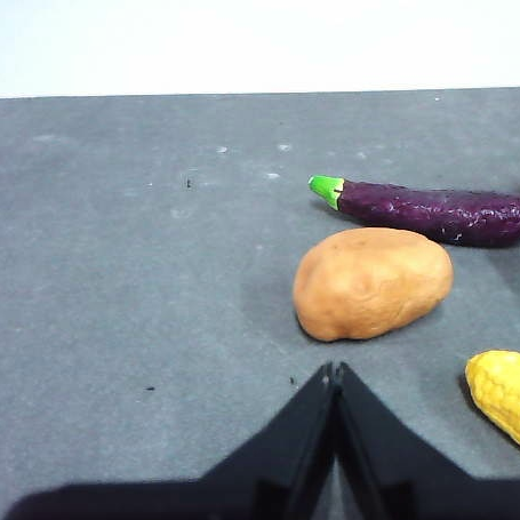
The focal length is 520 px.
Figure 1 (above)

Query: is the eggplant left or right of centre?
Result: right
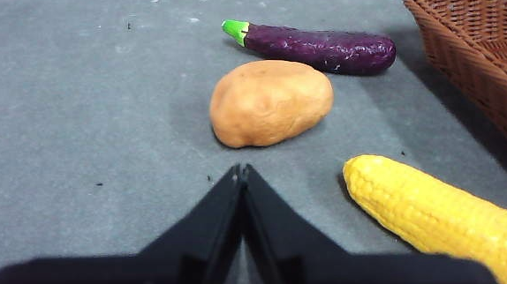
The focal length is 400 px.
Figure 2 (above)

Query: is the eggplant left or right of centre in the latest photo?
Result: right
